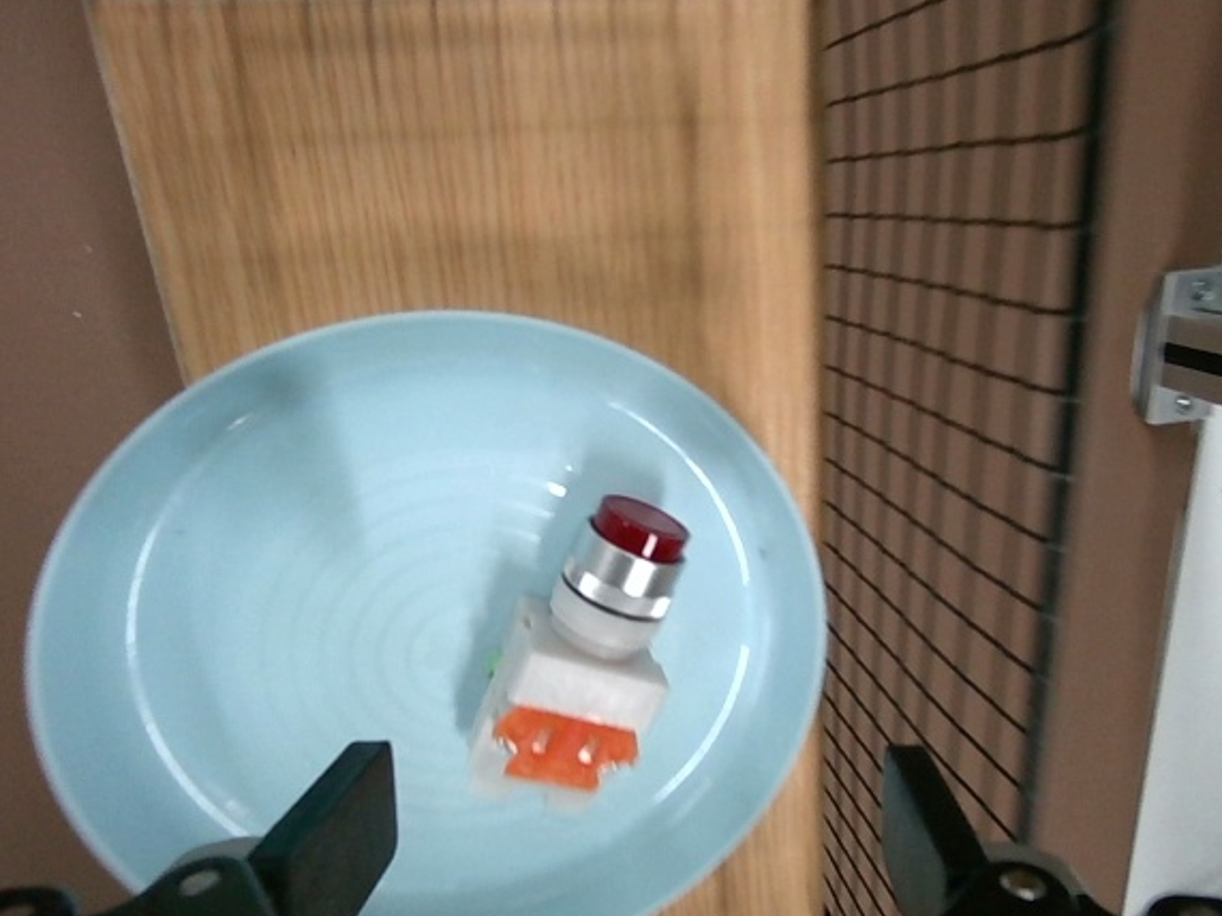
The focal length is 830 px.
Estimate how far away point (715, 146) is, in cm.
19.5
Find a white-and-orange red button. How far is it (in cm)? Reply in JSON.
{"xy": [583, 673], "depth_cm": 20.0}
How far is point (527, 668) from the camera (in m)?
0.196
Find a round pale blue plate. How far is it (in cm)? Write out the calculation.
Position in the image: (260, 512)
Opposite edges: (83, 490), (777, 789)
Apparent size = sqrt((777 - 83)^2 + (789 - 490)^2) = 756 px
Actual size: about 18.5 cm
Distance from the camera = focal length * actual size / apparent size = 830 * 18.5 / 756 = 20.3 cm
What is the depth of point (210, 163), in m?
0.171
